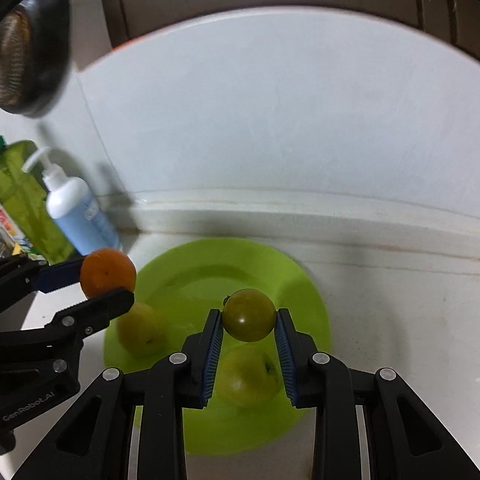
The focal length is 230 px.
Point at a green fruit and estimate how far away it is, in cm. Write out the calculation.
Pixel: (248, 312)
Opposite edges: (222, 315), (275, 315)
Apparent size = 275 − 222 = 53 px
Real size ≈ 2.7 cm
Distance from the camera = focal length × real size / apparent size = 230 × 2.7 / 53 = 11.7 cm
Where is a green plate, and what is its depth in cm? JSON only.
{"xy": [188, 280], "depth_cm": 24.3}
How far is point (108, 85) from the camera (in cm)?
15.5
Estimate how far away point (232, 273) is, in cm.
24.1
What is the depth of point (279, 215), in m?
0.248
